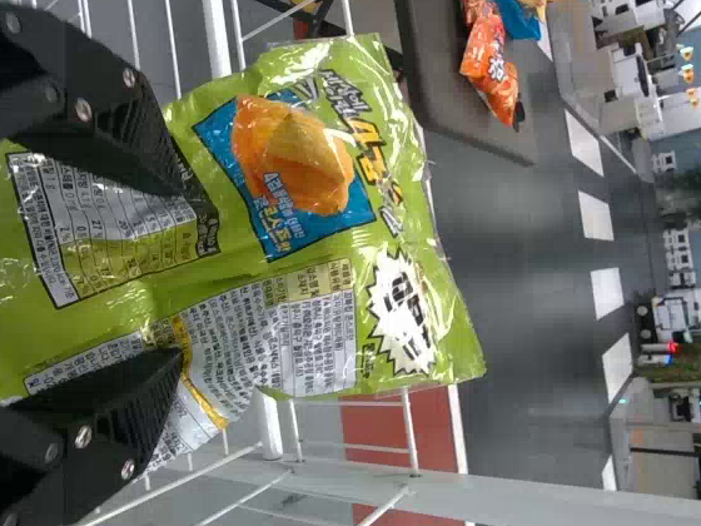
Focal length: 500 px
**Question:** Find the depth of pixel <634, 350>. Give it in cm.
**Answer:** around 666.0 centimeters

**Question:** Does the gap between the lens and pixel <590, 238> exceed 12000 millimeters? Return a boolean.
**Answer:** false

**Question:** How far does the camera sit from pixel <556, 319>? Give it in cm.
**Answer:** around 411.3 centimeters

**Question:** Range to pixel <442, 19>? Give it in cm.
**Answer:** around 107.0 centimeters

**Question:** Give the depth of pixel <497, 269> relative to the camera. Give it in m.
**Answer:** around 3.245 meters

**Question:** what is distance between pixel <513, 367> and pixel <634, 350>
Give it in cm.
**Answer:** around 445.8 centimeters

